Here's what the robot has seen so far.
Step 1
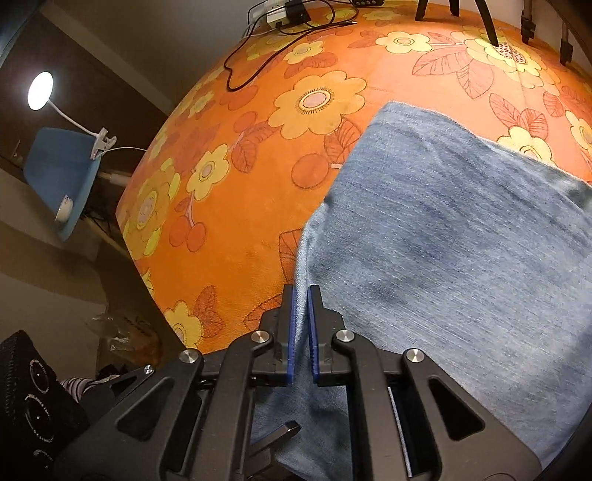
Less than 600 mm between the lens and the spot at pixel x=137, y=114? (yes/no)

No

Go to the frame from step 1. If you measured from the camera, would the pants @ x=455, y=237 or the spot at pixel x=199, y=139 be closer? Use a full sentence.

Between the pants @ x=455, y=237 and the spot at pixel x=199, y=139, the one that comes first in depth is the pants @ x=455, y=237.

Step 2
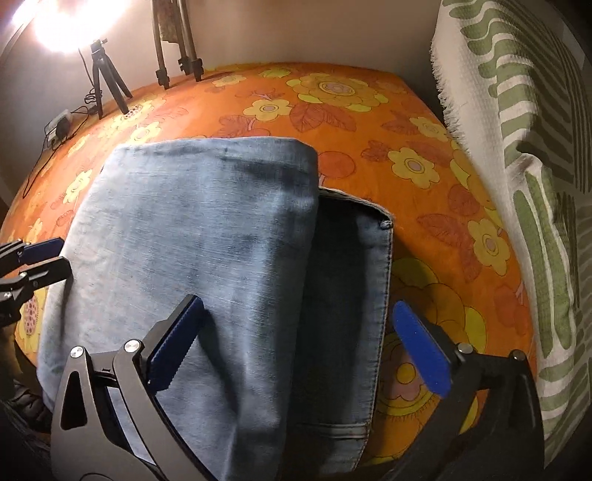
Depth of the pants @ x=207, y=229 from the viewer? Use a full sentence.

The distance between the lens and the pants @ x=207, y=229 is 129 mm.

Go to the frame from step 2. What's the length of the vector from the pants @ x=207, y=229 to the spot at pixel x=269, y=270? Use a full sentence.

distance from the pants @ x=207, y=229 to the spot at pixel x=269, y=270 is roughly 47 mm

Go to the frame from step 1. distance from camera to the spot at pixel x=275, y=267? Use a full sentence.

Relative to the camera, the spot at pixel x=275, y=267 sits at a depth of 156 mm.

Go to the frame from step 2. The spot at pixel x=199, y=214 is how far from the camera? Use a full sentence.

The camera is separated from the spot at pixel x=199, y=214 by 133 mm.

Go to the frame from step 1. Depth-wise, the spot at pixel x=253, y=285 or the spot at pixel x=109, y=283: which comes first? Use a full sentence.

Between the spot at pixel x=109, y=283 and the spot at pixel x=253, y=285, the nearer to the camera turns out to be the spot at pixel x=253, y=285.

